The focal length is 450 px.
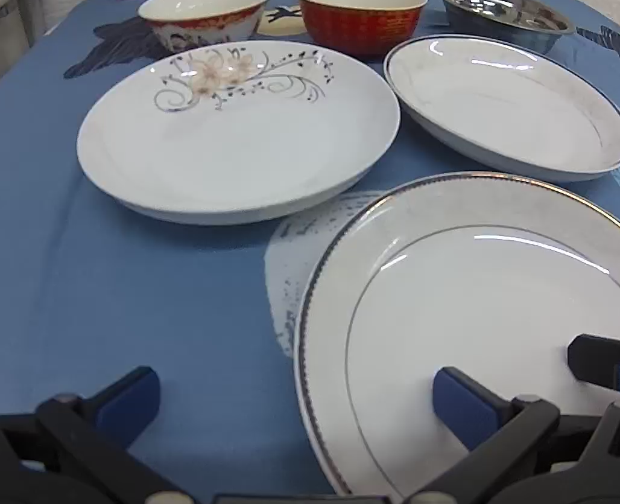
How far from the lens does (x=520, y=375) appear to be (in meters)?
0.16

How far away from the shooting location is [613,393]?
147 millimetres

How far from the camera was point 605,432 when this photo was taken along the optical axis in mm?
70

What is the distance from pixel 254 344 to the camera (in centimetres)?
17.3

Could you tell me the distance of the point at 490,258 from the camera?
189 millimetres

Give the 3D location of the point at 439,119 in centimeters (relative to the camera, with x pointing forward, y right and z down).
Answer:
(27.0, 8.3, -8.4)

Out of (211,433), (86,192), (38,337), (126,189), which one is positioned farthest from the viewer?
(86,192)

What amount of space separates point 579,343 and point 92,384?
192mm

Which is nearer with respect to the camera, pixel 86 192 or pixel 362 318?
pixel 362 318

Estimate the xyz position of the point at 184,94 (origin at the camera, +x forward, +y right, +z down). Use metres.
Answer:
(0.285, -0.085, -0.107)

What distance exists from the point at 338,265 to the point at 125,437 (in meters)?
0.10

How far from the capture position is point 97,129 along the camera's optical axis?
0.23m

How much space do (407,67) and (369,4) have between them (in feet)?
0.39

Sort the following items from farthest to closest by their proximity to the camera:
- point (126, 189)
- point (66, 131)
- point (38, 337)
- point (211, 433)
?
point (66, 131) → point (126, 189) → point (38, 337) → point (211, 433)

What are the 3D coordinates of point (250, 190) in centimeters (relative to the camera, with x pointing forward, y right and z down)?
(22.9, -3.0, -3.2)

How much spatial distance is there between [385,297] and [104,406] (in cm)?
11.1

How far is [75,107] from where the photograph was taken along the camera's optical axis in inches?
12.07

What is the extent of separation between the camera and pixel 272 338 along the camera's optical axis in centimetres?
17.5

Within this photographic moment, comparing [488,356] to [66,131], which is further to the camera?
[66,131]

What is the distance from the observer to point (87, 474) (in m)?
0.06

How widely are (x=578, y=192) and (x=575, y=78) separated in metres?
0.12

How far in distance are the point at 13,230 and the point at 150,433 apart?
0.15 meters

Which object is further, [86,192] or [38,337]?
[86,192]
